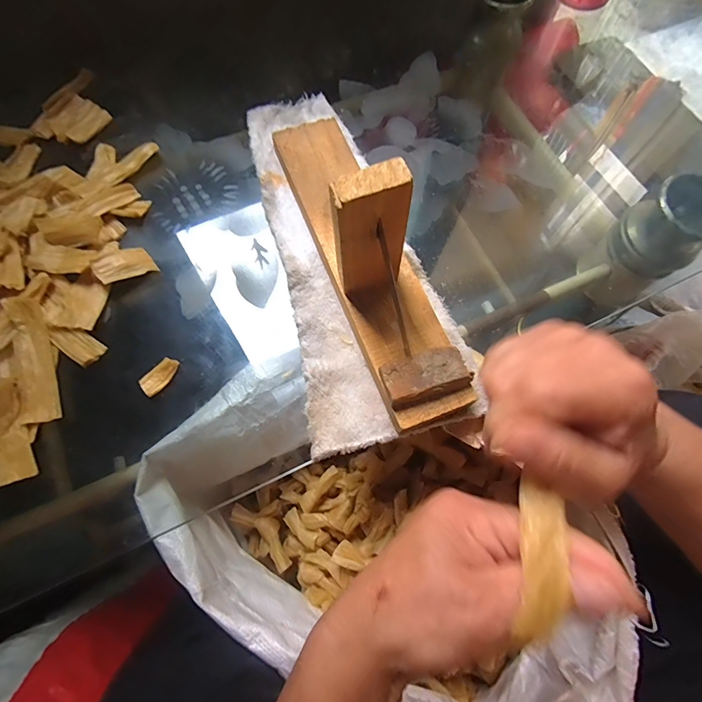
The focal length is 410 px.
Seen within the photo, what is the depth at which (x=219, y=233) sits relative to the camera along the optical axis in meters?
0.346

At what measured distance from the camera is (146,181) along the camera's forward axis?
0.362 metres

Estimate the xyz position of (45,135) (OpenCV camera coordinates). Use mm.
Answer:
(-277, -196, 370)

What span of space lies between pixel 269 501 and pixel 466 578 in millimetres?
314

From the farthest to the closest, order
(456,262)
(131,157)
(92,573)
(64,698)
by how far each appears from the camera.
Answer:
(456,262)
(92,573)
(131,157)
(64,698)

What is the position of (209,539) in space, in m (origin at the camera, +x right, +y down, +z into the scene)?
(-0.133, 0.177, 0.382)

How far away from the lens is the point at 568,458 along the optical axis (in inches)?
6.62

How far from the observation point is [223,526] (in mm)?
423

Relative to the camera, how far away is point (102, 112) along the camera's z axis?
385 mm

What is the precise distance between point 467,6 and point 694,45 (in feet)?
3.784

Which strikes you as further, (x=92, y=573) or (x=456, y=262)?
(x=456, y=262)

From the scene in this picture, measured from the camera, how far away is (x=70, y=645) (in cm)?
33.4

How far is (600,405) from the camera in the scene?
16.6 centimetres

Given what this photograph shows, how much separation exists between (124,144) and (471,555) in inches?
16.94

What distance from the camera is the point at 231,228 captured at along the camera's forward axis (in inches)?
13.68

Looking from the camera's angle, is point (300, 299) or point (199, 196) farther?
point (199, 196)

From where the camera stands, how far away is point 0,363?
11.39 inches

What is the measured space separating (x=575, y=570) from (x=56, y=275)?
1.264 ft

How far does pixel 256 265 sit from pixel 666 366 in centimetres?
54.8

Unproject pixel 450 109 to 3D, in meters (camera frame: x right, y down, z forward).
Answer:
(0.098, -0.239, 0.403)

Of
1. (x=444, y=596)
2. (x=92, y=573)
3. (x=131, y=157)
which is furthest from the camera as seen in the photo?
(x=92, y=573)

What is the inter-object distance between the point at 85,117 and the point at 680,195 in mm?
575

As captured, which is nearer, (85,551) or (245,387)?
(245,387)
